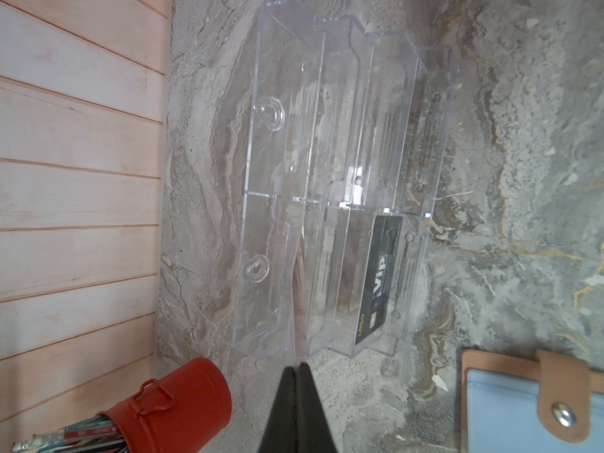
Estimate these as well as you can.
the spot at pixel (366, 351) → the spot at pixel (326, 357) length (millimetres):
42
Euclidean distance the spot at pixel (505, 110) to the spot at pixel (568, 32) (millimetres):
46
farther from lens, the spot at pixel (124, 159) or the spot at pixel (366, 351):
spot at pixel (124, 159)
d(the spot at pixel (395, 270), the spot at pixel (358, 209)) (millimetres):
56
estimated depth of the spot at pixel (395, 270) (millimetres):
210
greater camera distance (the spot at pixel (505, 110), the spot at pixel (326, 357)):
spot at pixel (326, 357)
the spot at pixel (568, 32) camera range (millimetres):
157
